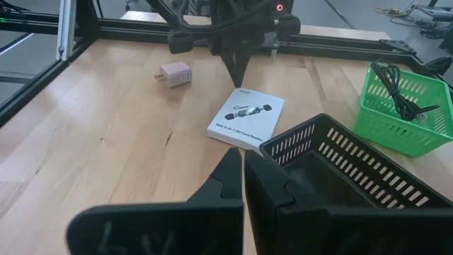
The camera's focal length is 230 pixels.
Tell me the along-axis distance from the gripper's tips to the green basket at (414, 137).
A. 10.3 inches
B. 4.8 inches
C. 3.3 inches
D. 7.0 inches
D
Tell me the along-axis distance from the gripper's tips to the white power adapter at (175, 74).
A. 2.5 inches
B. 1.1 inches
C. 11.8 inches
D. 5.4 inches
C
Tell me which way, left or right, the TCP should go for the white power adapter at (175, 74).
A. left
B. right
A
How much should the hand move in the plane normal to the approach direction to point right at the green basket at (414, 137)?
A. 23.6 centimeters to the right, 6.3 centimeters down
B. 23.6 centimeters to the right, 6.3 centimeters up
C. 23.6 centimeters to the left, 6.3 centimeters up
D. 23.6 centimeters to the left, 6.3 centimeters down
A
